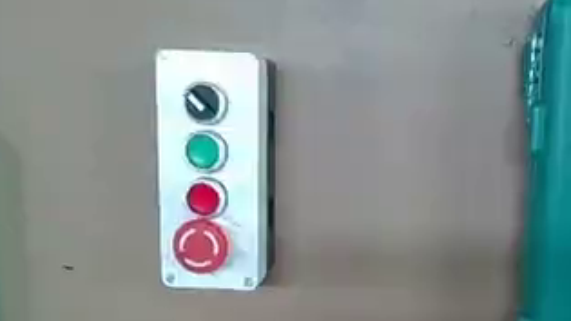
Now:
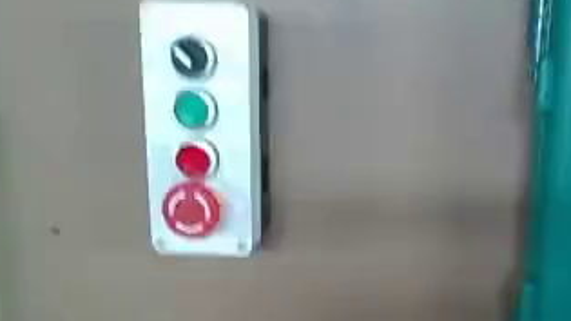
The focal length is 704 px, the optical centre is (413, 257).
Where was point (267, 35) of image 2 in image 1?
[275, 82]
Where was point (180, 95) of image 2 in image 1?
[192, 137]
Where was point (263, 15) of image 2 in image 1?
[272, 63]
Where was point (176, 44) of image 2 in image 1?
[189, 89]
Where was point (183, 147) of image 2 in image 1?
[194, 186]
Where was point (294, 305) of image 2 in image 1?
out of view
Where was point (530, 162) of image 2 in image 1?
[524, 202]
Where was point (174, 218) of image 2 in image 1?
[184, 253]
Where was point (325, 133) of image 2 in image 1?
[328, 174]
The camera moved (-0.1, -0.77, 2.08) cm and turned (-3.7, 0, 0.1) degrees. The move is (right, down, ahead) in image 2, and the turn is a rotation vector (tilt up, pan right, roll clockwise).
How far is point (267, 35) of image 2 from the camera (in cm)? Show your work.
Match in image 1: (275, 82)
Lens distortion: small
With the camera's turn undone = (275, 82) rotated by (3.7, 0, -0.1) degrees = (272, 33)
Parallax in x = 272 - 267 = 5 px, too small to triangulate
Depth ≈ 51.9 cm
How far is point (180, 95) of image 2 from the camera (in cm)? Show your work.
Match in image 1: (192, 137)
Lens distortion: small
With the camera's turn undone = (192, 137) rotated by (3.7, 0, -0.1) degrees = (189, 90)
Parallax in x = 189 - 180 = 9 px, too small to triangulate
Depth ≈ 45.6 cm
